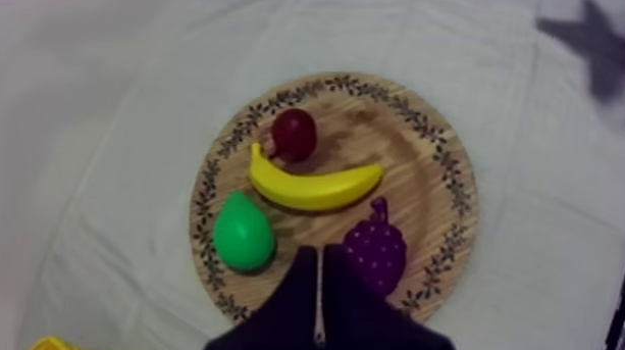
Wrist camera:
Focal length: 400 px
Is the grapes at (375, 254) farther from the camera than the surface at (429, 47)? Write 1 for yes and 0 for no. 0
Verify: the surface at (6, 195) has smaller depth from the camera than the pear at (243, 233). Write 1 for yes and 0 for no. 0
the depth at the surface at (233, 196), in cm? 42.3cm.
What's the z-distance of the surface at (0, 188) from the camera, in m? 0.434m.
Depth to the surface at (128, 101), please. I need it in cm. 58.3cm.
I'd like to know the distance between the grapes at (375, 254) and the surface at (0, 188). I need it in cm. 51.4cm.
